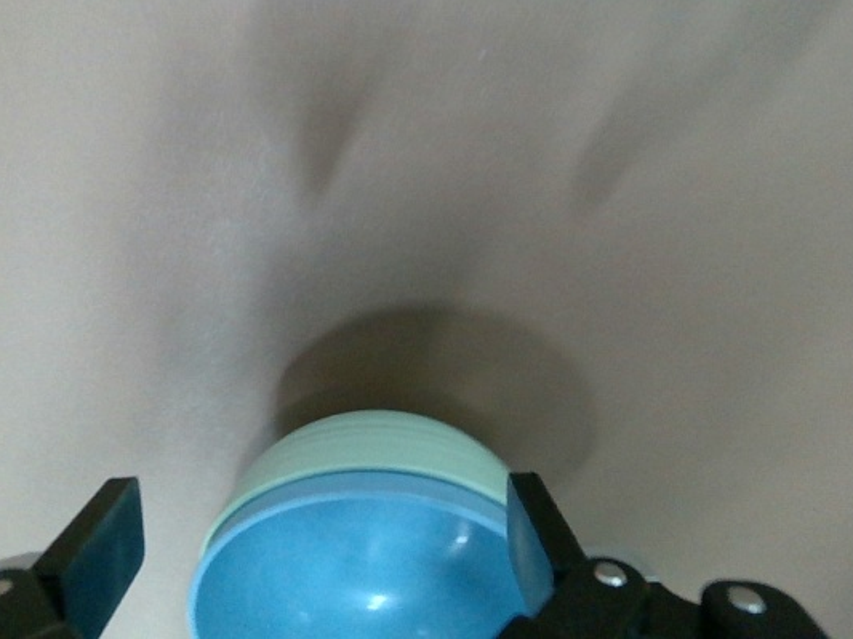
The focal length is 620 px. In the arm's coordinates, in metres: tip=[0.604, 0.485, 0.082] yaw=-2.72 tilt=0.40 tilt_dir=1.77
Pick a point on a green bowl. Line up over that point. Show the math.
Green bowl: pixel (373, 455)
Going straight down, the gripper lands at: (357, 304)
Error right in the picture ≈ 0.010 m
Error up in the picture ≈ -0.022 m
Picture right, in the arm's axes = (cos(yaw), sin(yaw)) = (cos(-2.72), sin(-2.72)) = (-0.912, -0.409)
Picture up, in the arm's axes = (-sin(yaw), cos(yaw)) = (0.409, -0.912)
Move = error right · picture right + error up · picture up = 0.010 · (-0.912, -0.409) + (-0.022) · (0.409, -0.912) = (-0.018, 0.016) m
New position = tip + move = (0.604, 0.485) + (-0.018, 0.016) = (0.586, 0.501) m
Length of the move = √((-0.018)² + 0.016²) = 0.024 m
Lined up already (within 0.02 m)? 0.024 ≥ 0.02, so no
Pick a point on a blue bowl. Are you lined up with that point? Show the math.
Blue bowl: pixel (365, 575)
Going straight down, the gripper lands at: (357, 304)
Error right in the picture ≈ 0.004 m
Error up in the picture ≈ -0.117 m
Picture right, in the arm's axes = (cos(yaw), sin(yaw)) = (cos(-2.72), sin(-2.72)) = (-0.912, -0.409)
Picture up, in the arm's axes = (-sin(yaw), cos(yaw)) = (0.409, -0.912)
Move = error right · picture right + error up · picture up = 0.004 · (-0.912, -0.409) + (-0.117) · (0.409, -0.912) = (-0.052, 0.105) m
New position = tip + move = (0.604, 0.485) + (-0.052, 0.105) = (0.552, 0.590) m
Length of the move = √((-0.052)² + 0.105²) = 0.117 m
Lined up (within 0.02 m)? 0.117 ≥ 0.02, so no
